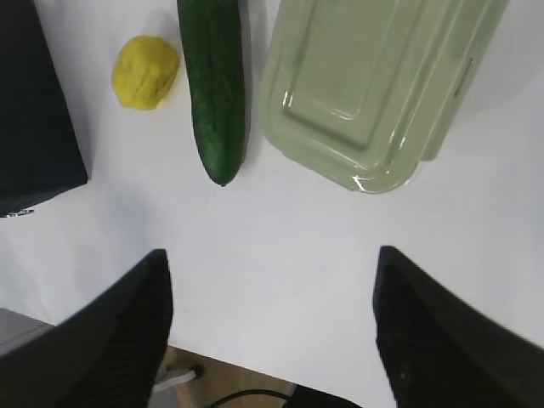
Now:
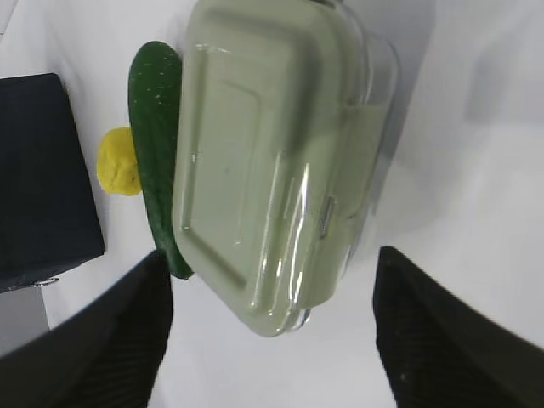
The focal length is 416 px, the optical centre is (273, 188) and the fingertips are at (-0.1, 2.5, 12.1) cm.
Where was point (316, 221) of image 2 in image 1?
[455, 78]
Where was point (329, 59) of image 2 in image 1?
out of view
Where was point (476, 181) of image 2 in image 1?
out of view
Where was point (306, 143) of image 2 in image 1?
out of view
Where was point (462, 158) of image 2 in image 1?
out of view
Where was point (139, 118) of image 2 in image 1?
[196, 16]
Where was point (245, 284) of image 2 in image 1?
[366, 146]
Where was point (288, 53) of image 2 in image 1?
out of view
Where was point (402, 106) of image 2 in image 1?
out of view
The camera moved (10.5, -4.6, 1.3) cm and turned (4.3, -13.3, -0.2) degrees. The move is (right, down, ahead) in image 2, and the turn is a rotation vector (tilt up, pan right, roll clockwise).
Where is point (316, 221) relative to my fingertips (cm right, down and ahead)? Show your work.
In image 1: (455, 78)
Lens distortion: small
Without the rotation = (455, 78) rotated by (-4.3, 13.3, 0.2) degrees = (581, 99)
Shift in x = 581 - 316 = 265 px
Pixels from centre = 581 - 273 = 308 px
Depth = (focal length · move right - pixels from centre · move ahead) / shift = (416 · 10.5 - 308 · 1.3) / 265 = (4368 - 400.4) / 265 = 3967.6 / 265 = 15.0 cm
Right of the camera = (x - centre x) · depth / focal length = (316 - 273) · 15.0 / 416 = 1.6 cm
Down from the camera = (y - centre y) · depth / focal length = (221 - 188) · 15.0 / 416 = 1.2 cm
Offset = (right, down, depth) - fingertips = (1.6, 1.2, 15.0) - (-0.1, 2.5, 12.1) = (1.7, -1.3, 2.9) cm
Between the fingers? no
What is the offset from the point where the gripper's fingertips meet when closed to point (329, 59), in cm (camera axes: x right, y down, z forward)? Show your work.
In image 1: out of view, so can't triangulate
Depth ≈ 13.0 cm
Right of the camera = (x - centre x) · depth / focal length = (329 - 273) · 13.0 / 416 = 1.8 cm
Down from the camera = (y - centre y) · depth / focal length = (59 - 188) · 13.0 / 416 = -4.0 cm
Offset = (right, down, depth) - fingertips = (1.8, -4.0, 13.0) - (-0.1, 2.5, 12.1) = (1.9, -6.5, 0.9) cm
Between the fingers? no
